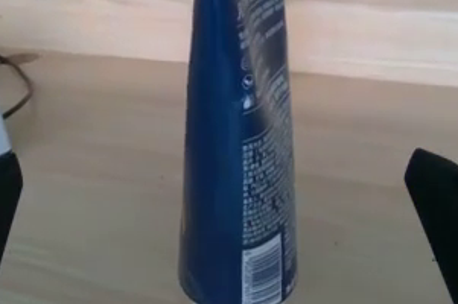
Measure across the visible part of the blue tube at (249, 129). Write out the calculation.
Real size ≈ 4.2 cm
Edge pixels: (186, 129), (292, 129)
Size in pixels = 292 - 186 = 106 px
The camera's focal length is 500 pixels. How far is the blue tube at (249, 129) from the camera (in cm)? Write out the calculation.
Distance from the camera = focal length × real size / size in pixels = 500 × 4.2 / 106 = 19.8 cm
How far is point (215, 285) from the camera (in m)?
0.228
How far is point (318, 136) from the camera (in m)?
0.448
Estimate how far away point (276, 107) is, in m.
0.186
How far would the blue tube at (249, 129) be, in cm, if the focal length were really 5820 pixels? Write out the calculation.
Distance from the camera = focal length × real size / size in pixels = 5820 × 4.2 / 106 = 230.6 cm
